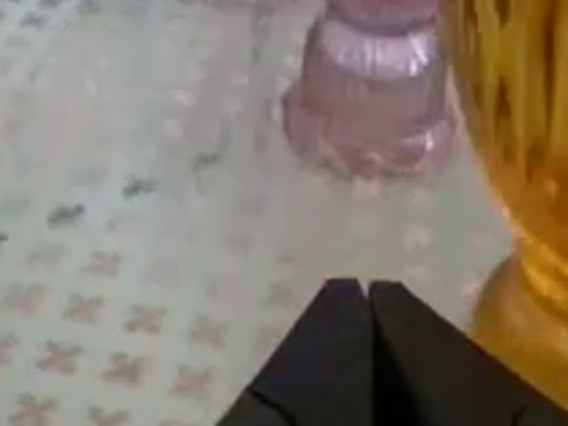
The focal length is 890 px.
Measure the surface at [165, 36] to the surface at [410, 348], straight line.

6.2 inches

Kindly provide the distance between the surface at [105, 197] and the surface at [148, 356].

1.7 inches

Find the real distance, not the image one, between the surface at [225, 342] and the surface at [211, 195].

1.5 inches

Tell me if the surface at [211, 195] is beyond 20 inches from the camera.

no

